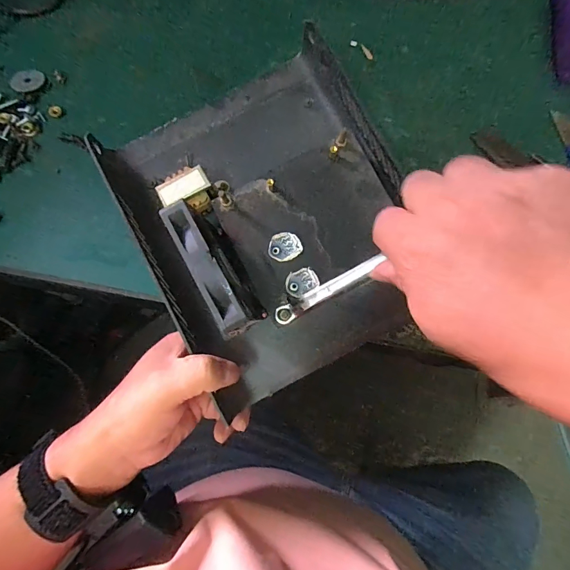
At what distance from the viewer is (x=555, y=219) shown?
131 millimetres

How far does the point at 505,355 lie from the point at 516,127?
31.1 cm

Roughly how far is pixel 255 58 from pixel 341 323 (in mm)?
276

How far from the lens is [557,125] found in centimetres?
35.0

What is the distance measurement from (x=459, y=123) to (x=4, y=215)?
1.330ft

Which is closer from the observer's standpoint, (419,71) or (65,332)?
(419,71)

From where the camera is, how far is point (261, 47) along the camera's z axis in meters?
0.37

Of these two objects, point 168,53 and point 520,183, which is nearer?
point 520,183

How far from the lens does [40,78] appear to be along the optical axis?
13.39 inches

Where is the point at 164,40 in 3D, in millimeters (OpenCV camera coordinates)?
(-118, -240, 362)

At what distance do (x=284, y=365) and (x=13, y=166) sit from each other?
10.96 inches

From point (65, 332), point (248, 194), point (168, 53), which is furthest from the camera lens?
point (65, 332)

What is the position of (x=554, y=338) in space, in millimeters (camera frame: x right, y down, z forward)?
(87, 17, 119)

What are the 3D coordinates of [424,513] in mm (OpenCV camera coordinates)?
(172, 282, 455)

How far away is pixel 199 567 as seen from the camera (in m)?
0.23

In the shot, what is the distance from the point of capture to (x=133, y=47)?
1.184 feet

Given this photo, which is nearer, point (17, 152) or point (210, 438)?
point (17, 152)

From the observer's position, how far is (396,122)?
34.7cm

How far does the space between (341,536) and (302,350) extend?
0.478 ft

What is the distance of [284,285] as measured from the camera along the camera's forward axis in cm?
24.7

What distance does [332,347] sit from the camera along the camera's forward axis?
10.82 inches

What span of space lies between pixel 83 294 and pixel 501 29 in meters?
0.90

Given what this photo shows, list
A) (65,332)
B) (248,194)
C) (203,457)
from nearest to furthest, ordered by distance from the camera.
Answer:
(248,194) → (203,457) → (65,332)
